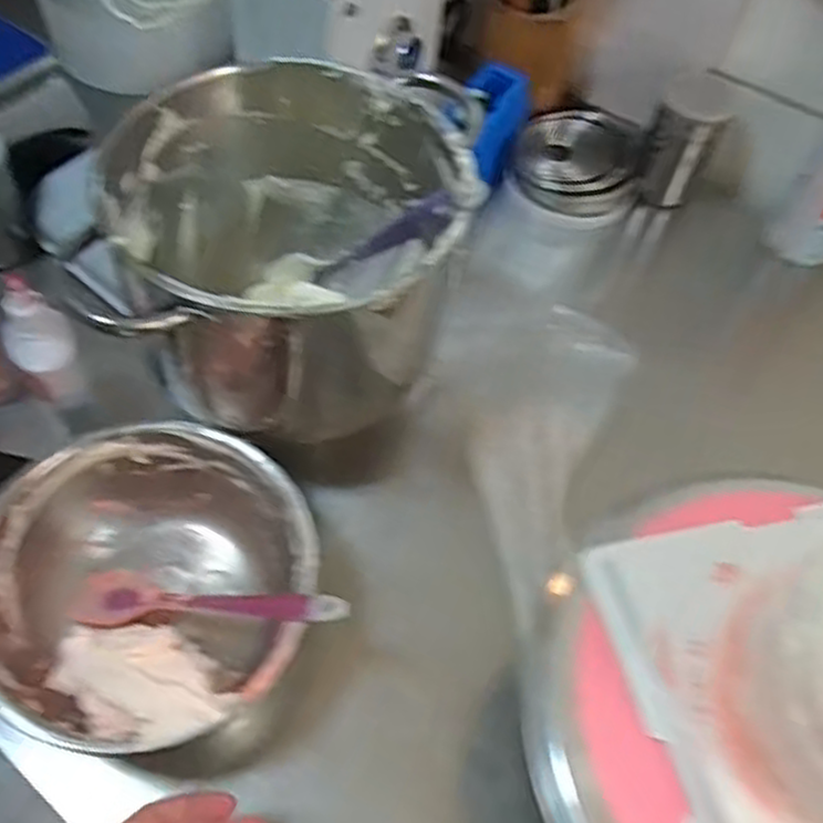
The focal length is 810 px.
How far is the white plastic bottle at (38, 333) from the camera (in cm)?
57.2
